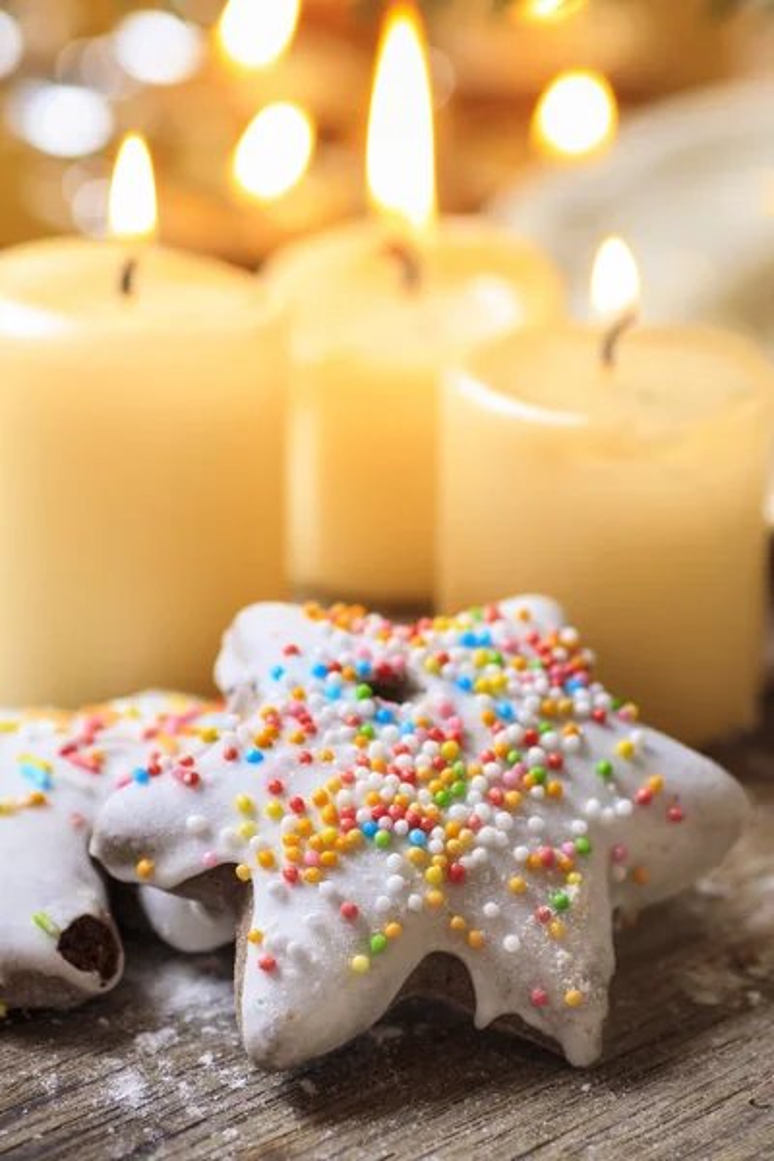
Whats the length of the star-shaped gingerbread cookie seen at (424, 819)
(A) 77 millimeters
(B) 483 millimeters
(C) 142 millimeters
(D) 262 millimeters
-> A
